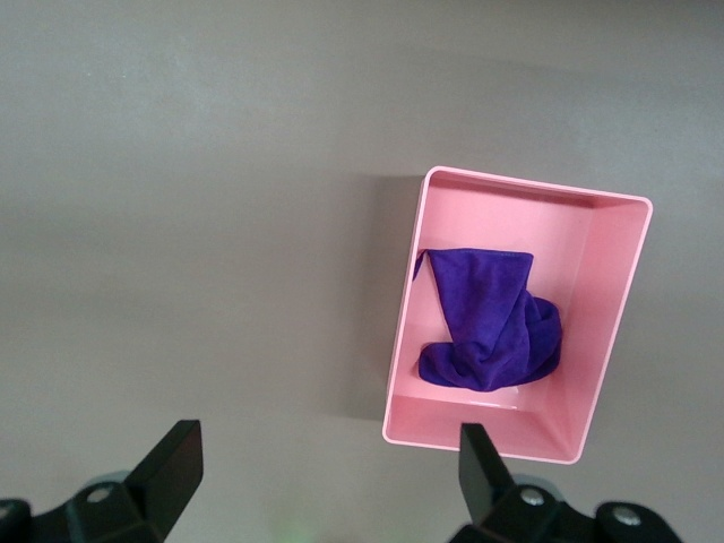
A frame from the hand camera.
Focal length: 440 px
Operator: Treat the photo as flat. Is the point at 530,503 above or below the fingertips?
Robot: below
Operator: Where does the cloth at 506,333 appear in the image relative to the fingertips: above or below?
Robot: above
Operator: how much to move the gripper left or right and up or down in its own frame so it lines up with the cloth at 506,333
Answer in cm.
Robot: 19.3 cm right / 6.1 cm down
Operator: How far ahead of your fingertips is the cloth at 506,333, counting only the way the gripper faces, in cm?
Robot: 38.3 cm
